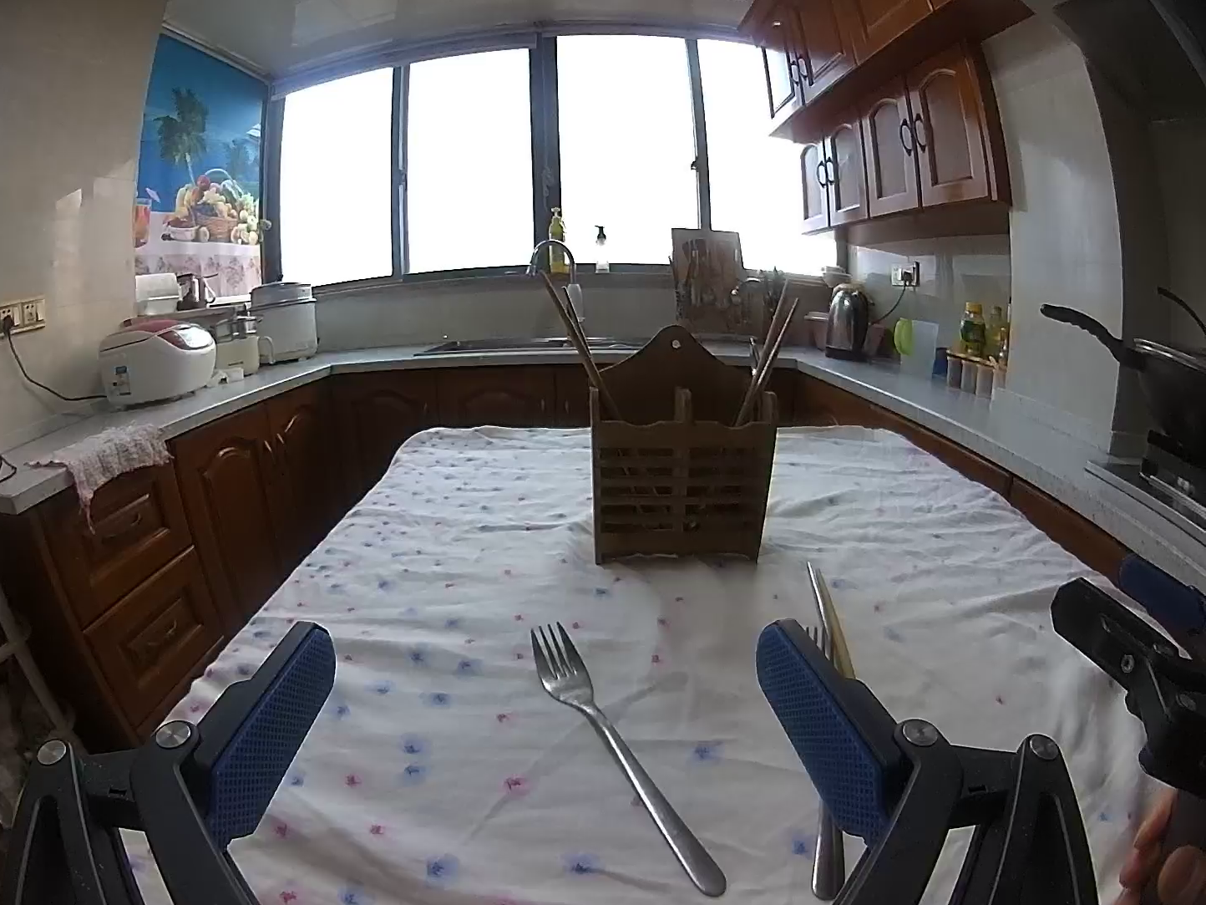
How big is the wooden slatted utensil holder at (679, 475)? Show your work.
Real size: about 19.2 cm
Edge pixels: (681, 327), (686, 554)
Size in the image = sqrt((686 - 681)^2 + (554 - 327)^2) = 227 px
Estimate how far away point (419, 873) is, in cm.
15.9
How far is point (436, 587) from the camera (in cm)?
38.1
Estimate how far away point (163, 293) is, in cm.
129.9
